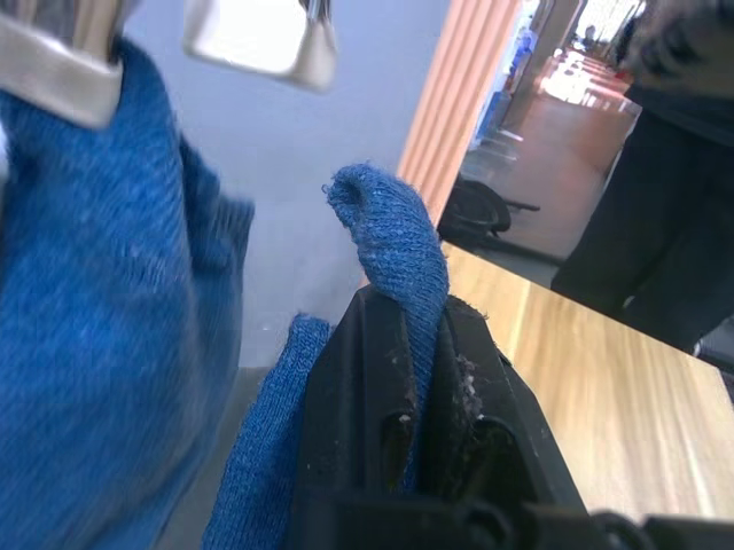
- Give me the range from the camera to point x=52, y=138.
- 7.1 cm
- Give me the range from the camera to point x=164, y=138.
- 7.9 cm
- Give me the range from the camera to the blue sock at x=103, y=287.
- 7.4 cm
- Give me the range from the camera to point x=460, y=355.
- 7.0 cm
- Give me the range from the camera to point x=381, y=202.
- 8.2 cm
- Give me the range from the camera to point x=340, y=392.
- 6.5 cm
